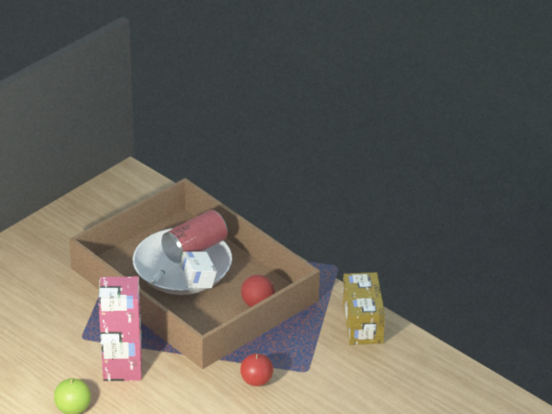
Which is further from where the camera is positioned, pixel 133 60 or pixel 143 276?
pixel 133 60

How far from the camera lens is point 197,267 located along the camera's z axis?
3840 millimetres

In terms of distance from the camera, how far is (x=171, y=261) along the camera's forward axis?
3997mm

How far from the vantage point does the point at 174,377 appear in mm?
3739

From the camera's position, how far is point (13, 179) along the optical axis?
4.04 metres

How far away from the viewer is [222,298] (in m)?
3.92

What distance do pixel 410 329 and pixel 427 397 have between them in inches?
7.46

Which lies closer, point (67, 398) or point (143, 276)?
point (67, 398)

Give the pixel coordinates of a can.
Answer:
[194, 235]

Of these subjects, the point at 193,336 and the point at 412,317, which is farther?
the point at 412,317

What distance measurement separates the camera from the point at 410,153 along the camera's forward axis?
5.52 m

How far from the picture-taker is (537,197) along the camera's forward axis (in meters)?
5.37

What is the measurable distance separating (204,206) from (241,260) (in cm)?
15.0

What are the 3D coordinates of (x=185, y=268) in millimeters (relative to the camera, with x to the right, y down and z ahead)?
(-174, 119, 3862)

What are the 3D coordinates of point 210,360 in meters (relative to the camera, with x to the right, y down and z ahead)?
(-0.122, 0.287, 3.761)

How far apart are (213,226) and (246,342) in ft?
0.84

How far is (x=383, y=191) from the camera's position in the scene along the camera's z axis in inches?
211.78

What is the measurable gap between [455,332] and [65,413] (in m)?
1.53
